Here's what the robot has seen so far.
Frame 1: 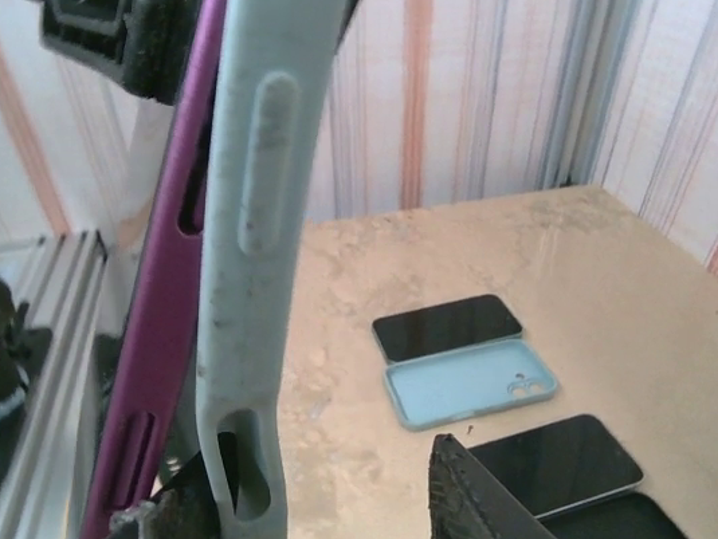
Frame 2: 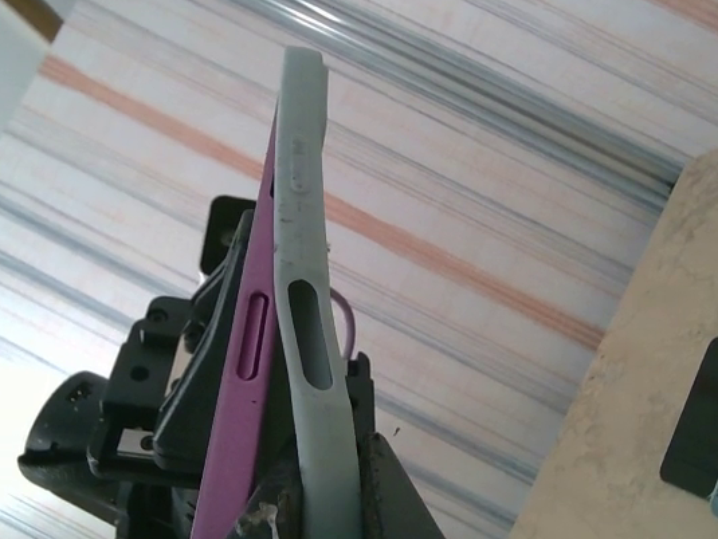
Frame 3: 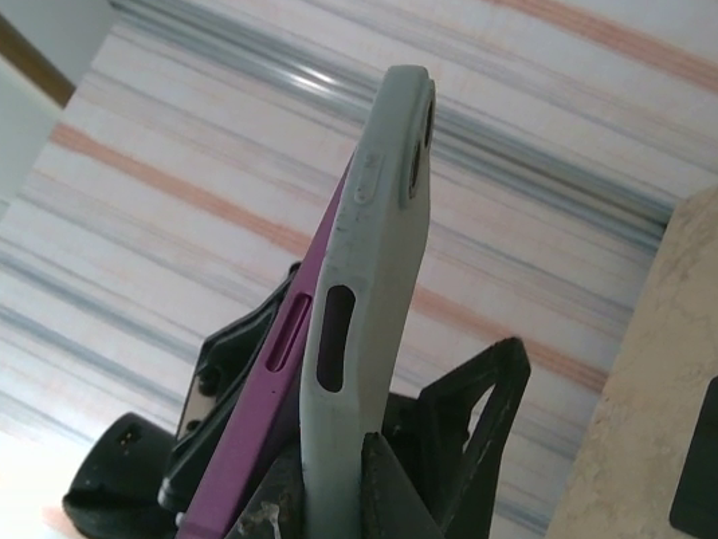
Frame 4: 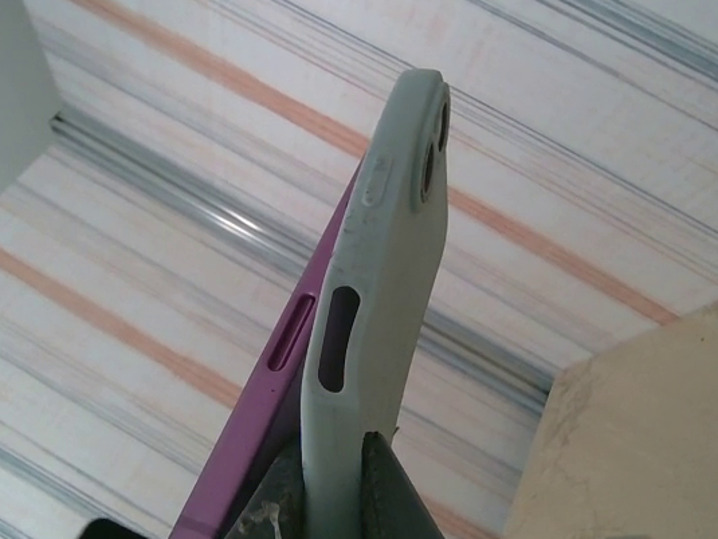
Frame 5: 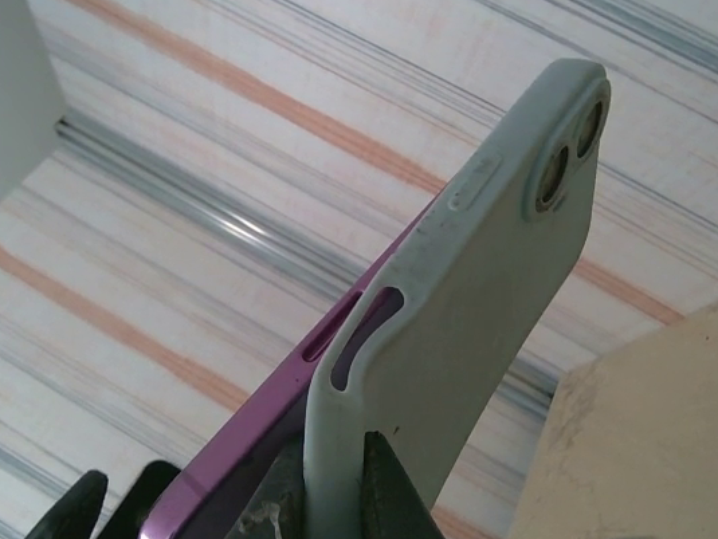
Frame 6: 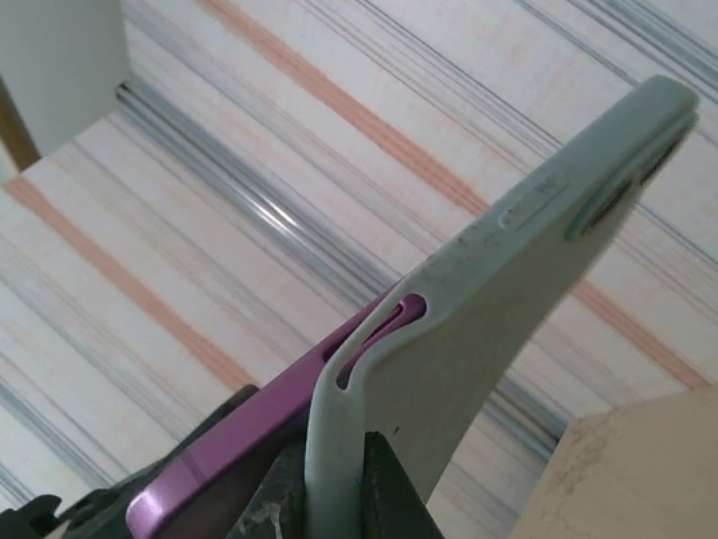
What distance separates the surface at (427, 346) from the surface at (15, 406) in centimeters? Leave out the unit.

79.4

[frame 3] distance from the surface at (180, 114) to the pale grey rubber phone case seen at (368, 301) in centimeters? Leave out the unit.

86.1

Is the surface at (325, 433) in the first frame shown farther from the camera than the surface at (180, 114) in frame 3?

No.

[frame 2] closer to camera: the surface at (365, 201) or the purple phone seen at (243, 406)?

purple phone seen at (243, 406)

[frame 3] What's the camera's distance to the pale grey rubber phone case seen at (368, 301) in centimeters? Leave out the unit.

9.0

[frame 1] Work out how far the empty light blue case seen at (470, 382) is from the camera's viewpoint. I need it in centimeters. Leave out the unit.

50.0

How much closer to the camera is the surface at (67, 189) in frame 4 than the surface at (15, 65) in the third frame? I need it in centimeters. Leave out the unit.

117.5

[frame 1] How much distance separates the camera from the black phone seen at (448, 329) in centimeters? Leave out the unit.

55.3

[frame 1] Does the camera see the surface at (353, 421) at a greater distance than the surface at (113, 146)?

No.

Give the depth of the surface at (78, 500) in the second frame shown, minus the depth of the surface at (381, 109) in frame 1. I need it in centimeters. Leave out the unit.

-50.1

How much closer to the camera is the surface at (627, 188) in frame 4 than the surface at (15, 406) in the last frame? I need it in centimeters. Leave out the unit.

18.5

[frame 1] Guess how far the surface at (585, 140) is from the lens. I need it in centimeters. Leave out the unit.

81.2

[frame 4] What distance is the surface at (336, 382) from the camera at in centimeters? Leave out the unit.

8.5

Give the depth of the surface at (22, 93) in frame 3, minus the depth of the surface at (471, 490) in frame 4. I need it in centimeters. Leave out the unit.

133.5

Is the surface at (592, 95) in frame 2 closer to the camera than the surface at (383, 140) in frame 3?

No.

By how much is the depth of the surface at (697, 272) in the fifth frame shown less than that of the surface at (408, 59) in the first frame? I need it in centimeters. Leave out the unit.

16.2

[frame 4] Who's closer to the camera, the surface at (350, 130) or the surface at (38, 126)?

surface at (350, 130)

